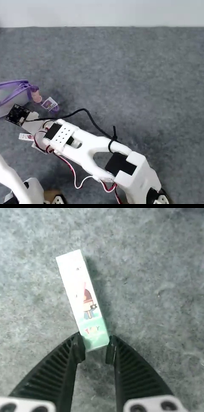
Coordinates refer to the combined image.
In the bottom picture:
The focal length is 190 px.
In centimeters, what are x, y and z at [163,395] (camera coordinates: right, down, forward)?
(2.5, 3.6, 7.9)

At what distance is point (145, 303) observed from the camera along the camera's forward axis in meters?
0.13

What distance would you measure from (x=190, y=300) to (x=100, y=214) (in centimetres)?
8.3

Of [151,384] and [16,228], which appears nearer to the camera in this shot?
[151,384]

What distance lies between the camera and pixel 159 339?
128 millimetres

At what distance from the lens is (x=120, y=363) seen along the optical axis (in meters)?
0.10

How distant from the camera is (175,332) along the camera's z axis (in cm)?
12.9

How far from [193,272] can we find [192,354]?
56 mm

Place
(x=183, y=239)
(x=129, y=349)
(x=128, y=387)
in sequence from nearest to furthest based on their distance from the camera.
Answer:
(x=128, y=387)
(x=129, y=349)
(x=183, y=239)

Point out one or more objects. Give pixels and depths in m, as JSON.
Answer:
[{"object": "carpet", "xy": [181, 271], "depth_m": 0.129}]

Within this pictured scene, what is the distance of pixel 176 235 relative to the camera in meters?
0.13

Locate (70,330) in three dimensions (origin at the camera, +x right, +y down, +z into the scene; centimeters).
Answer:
(-2.1, 1.4, 12.7)

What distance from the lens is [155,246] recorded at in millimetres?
128

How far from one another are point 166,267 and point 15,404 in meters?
0.11

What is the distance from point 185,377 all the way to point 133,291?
0.223 feet

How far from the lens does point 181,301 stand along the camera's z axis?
129 millimetres

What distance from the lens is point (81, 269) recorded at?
0.11m
